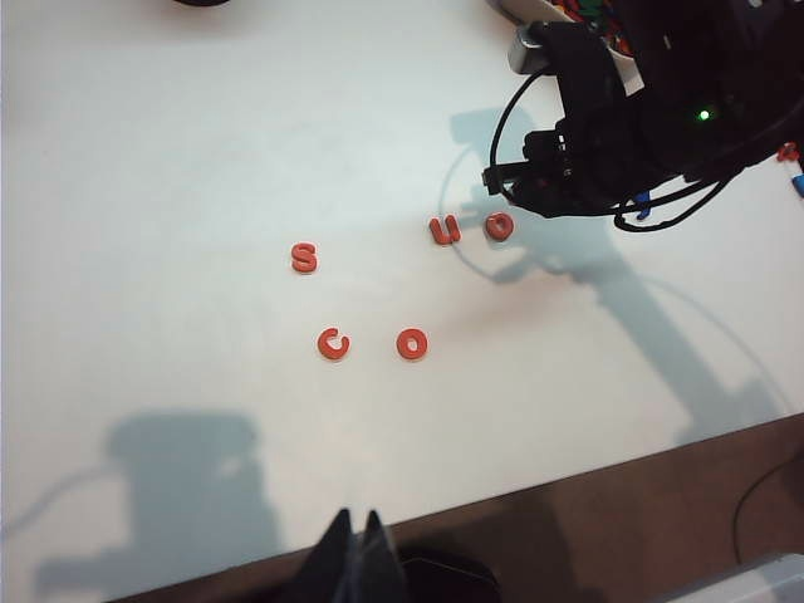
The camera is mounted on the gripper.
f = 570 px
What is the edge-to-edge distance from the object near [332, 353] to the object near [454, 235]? roughly 12 cm
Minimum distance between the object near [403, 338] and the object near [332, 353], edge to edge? roughly 4 cm
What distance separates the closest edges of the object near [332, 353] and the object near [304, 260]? roughly 5 cm
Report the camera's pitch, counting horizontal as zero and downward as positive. roughly 69 deg
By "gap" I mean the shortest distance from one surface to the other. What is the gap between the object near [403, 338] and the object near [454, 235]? roughly 8 cm
